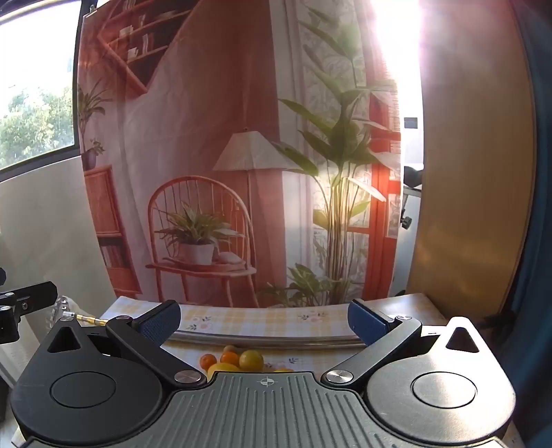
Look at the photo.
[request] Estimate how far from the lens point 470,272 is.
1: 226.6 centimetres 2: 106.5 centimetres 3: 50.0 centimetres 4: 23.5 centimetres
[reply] 3
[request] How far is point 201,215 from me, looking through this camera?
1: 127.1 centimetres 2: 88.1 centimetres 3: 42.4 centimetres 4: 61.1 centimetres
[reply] 2
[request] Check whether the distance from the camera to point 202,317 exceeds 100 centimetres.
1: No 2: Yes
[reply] 1
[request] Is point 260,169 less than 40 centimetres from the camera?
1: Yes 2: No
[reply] 2
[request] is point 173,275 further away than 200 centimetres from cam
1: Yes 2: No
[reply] 2
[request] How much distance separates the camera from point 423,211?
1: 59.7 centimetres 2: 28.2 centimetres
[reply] 1
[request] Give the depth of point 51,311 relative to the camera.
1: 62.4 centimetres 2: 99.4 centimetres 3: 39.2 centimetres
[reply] 1
